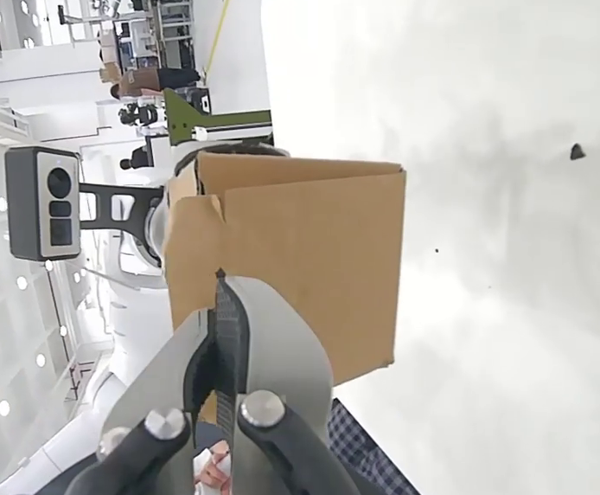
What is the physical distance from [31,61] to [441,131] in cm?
515.0

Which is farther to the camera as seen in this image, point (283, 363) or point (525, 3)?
point (525, 3)

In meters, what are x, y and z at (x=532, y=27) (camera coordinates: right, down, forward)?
(0.115, -0.109, 0.227)

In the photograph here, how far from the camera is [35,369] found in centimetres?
542.2

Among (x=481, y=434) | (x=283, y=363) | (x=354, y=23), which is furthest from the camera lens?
(x=354, y=23)

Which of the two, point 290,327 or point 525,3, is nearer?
point 290,327

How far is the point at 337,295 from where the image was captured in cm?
17.3

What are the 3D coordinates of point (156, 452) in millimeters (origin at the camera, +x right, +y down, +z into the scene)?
(-26, 38, 69)

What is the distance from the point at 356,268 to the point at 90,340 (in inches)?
279.74

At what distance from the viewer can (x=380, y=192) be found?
17.6 cm

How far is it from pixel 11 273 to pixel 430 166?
655.9cm

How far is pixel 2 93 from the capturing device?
412.3 cm

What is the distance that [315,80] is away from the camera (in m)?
0.49

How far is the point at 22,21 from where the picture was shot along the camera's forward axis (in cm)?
522.7

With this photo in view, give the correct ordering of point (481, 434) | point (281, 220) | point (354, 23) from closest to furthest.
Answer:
point (281, 220)
point (481, 434)
point (354, 23)

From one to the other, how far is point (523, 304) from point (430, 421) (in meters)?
0.17

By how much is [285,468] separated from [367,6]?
1.262ft

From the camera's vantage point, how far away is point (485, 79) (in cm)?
26.1

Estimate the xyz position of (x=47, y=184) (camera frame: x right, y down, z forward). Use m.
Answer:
(-0.146, -0.038, 0.225)

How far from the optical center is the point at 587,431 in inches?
8.50

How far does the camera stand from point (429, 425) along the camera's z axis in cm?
37.0

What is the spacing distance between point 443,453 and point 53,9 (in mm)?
6782

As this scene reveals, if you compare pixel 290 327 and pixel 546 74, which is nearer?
pixel 290 327
